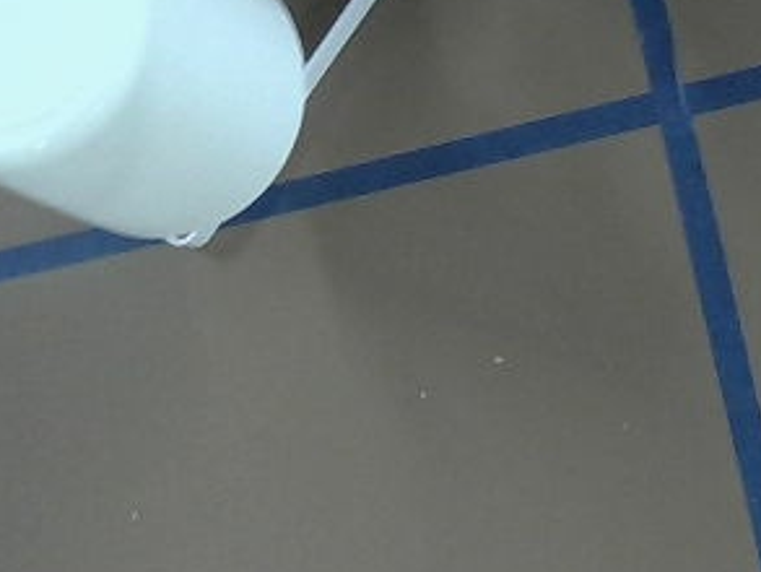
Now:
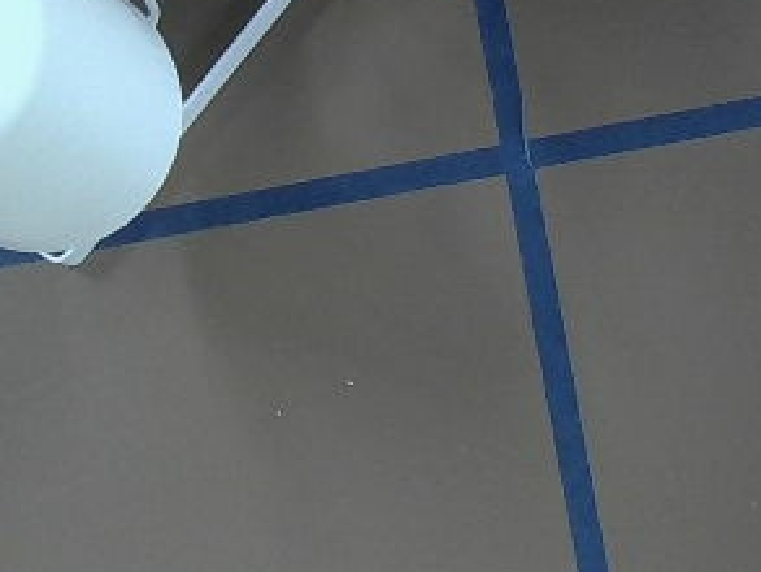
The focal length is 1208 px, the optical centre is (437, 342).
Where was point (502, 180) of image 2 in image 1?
[656, 131]
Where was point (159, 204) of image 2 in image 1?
[285, 178]
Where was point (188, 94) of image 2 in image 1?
[308, 58]
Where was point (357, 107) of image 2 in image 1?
[490, 60]
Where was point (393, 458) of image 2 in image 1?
[547, 442]
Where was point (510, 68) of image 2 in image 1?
[658, 5]
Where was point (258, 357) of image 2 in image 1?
[396, 338]
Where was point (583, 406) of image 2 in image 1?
[755, 378]
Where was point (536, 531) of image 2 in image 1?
[708, 517]
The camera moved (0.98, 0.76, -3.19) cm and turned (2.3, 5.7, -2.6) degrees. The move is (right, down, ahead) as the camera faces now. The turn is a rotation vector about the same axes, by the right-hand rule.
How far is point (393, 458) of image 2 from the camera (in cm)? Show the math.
Match in image 1: (547, 442)
Lens distortion: small
With the camera's turn undone = (547, 442) rotated by (-2.3, -5.7, 2.6) degrees = (421, 493)
Parallax in y = 493 - 458 = 35 px
Pixels from centre = 493 - 342 = 151 px
Depth = (focal length * move down - pixels from centre * move ahead) / parallax = (1208 * 0.76 - 151 * (-3.19)) / 35 = (918.08 - (-481.69)) / 35 = 1399.77 / 35 = 40.0 cm
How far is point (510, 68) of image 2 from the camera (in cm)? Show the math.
Match in image 1: (658, 5)
Lens distortion: small
With the camera's turn undone = (658, 5) rotated by (-2.3, -5.7, 2.6) degrees = (548, 68)
Parallax in x = 548 - 510 = 38 px
Pixels from centre = 548 - 437 = 111 px
Depth = (focal length * move right - pixels from centre * move ahead) / parallax = (1208 * 0.98 - 111 * (-3.19)) / 38 = (1183.84 - (-354.09)) / 38 = 1537.93 / 38 = 40.5 cm
